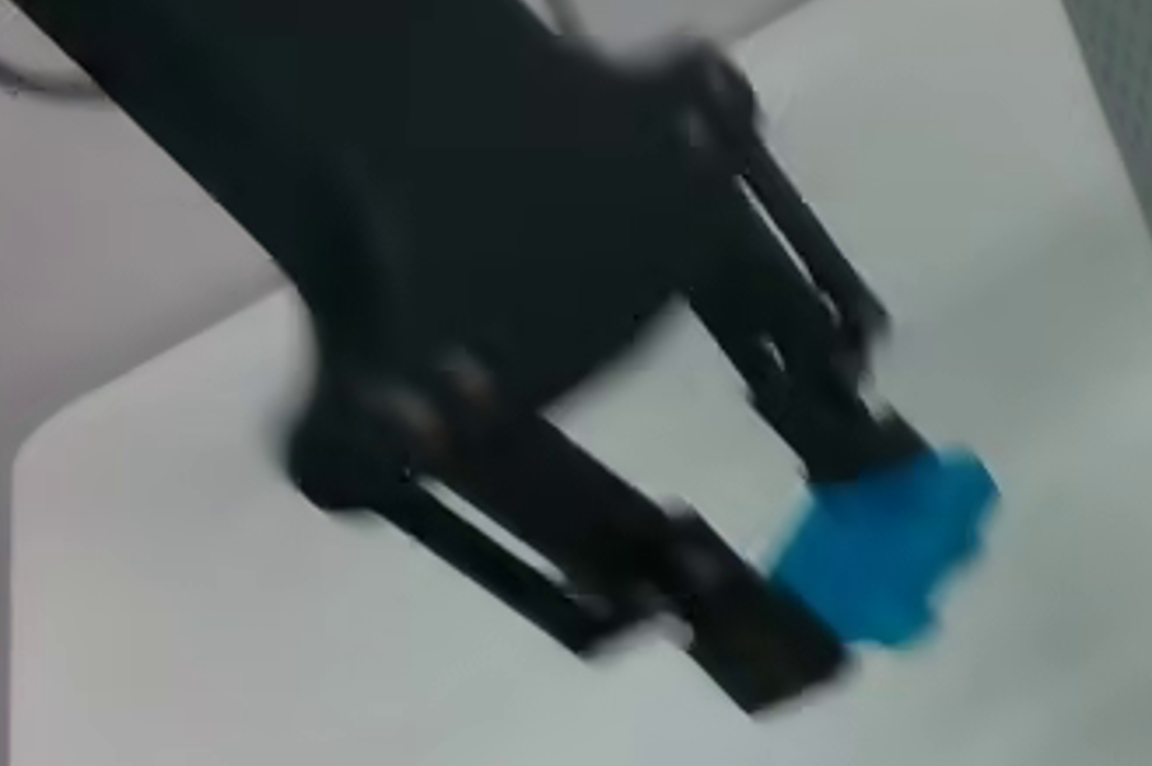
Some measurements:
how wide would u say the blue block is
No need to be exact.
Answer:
3 cm
